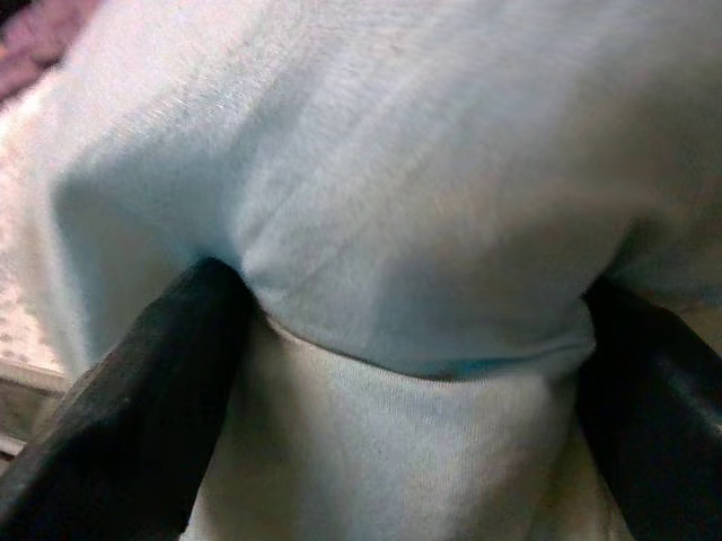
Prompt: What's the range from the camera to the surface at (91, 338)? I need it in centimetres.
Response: 9.3 centimetres

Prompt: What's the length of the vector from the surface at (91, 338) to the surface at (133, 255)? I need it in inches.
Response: 0.8 inches

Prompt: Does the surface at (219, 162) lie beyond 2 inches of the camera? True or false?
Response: true

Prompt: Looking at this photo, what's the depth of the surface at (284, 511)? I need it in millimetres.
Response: 81 millimetres

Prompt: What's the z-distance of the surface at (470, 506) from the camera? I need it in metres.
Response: 0.067 metres

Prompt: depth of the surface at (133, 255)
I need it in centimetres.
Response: 8.7 centimetres

